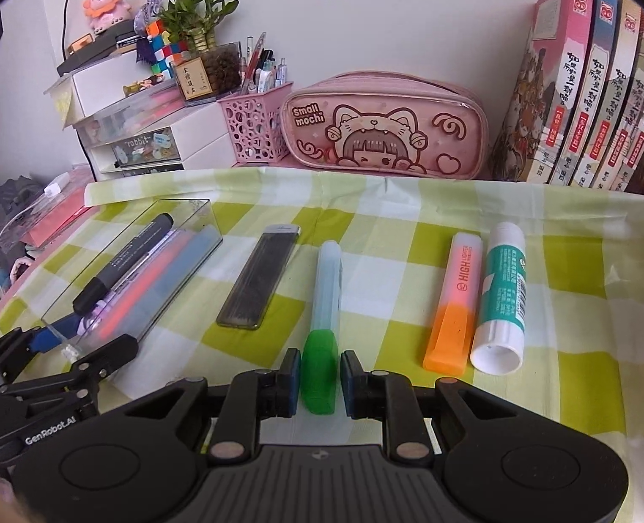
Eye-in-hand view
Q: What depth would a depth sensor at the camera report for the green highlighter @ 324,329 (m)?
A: 0.166 m
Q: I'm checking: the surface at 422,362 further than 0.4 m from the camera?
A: No
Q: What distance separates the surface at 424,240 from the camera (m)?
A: 0.244 m
